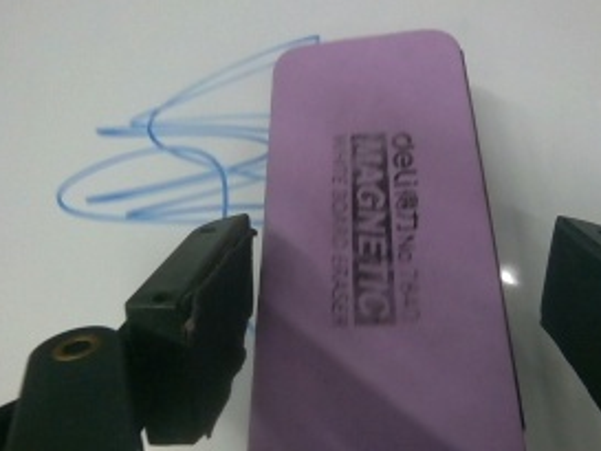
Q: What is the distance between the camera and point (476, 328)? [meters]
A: 0.088 meters
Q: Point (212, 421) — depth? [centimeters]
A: 8.0 centimeters
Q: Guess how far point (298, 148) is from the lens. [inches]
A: 4.5 inches
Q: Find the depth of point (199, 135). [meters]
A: 0.164 meters
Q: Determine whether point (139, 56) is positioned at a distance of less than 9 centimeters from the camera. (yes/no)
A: no
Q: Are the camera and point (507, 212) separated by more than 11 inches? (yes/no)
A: no
